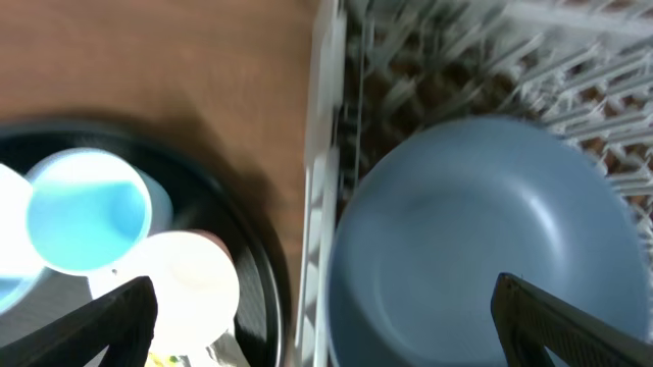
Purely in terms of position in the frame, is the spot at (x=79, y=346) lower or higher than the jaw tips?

lower

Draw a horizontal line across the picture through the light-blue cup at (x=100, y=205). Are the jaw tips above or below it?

below

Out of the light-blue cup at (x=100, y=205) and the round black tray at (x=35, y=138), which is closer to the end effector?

the light-blue cup

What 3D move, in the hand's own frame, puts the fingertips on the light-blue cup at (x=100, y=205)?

left by 18.3 cm, then down by 5.8 cm, then forward by 16.2 cm

